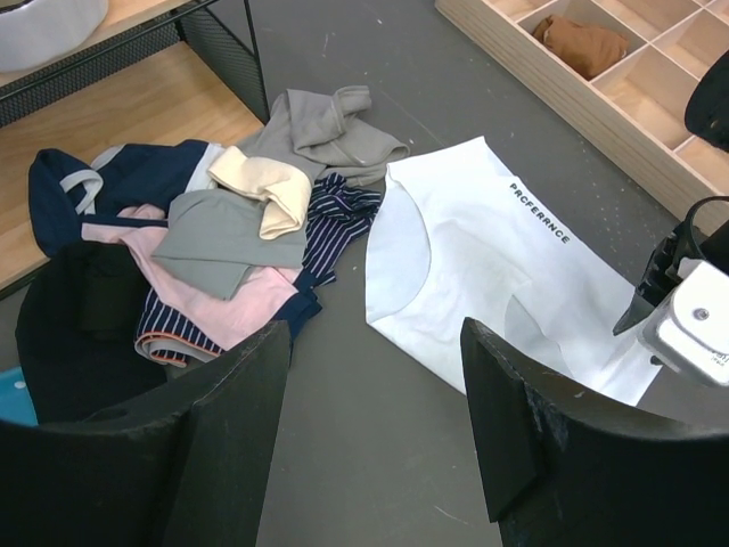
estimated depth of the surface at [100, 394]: 309 millimetres
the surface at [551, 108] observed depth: 504 millimetres
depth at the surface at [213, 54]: 443 millimetres
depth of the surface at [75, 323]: 311 millimetres
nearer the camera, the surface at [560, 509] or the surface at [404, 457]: the surface at [560, 509]
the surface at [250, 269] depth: 362 millimetres
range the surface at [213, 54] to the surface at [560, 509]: 492 millimetres
